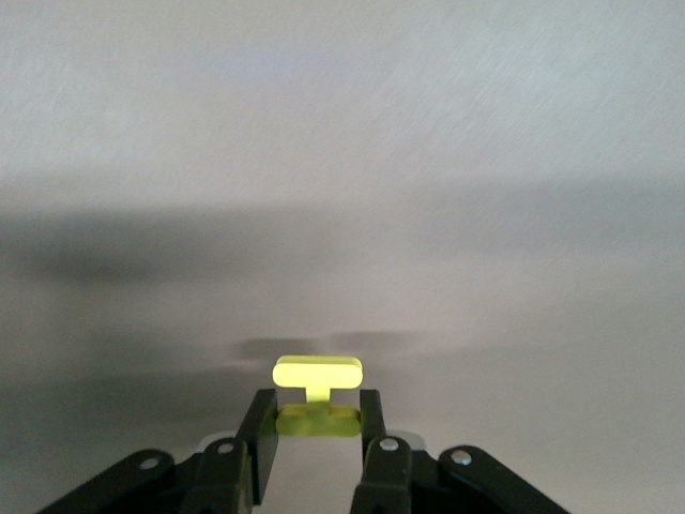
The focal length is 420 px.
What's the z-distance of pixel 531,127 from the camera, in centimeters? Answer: 16.9 cm
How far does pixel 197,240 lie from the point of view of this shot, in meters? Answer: 0.172 m
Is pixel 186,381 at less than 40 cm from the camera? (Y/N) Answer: Y
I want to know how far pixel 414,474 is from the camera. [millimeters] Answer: 108 mm
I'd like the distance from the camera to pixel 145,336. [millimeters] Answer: 180 mm
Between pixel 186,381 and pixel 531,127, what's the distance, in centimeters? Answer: 18.5 cm
